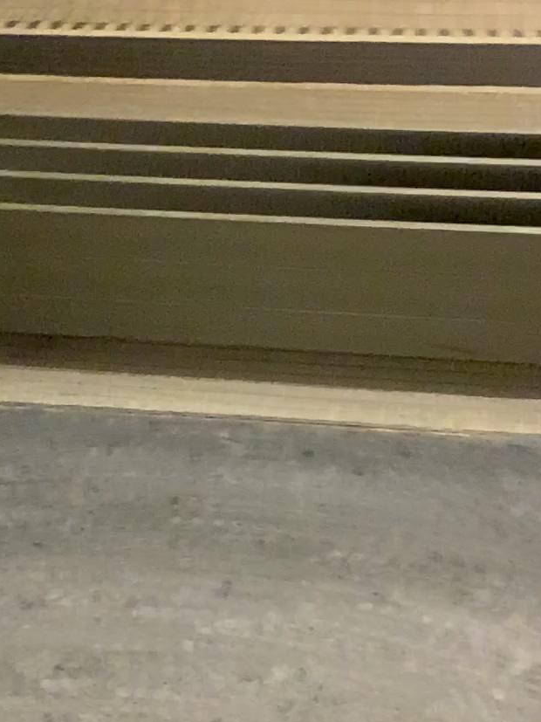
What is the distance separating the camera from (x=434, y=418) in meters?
1.78

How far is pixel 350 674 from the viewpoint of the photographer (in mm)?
1522

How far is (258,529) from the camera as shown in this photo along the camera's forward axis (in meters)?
1.66

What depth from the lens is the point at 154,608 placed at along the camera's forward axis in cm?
158

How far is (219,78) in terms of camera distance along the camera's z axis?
230 centimetres

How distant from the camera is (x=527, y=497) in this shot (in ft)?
5.55

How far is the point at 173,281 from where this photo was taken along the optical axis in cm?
169

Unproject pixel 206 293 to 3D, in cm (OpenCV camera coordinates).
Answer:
(-8, -8, 170)

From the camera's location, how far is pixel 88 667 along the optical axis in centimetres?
152

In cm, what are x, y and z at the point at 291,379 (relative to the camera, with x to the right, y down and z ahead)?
(3, 2, 184)

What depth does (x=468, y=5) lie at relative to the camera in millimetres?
2507
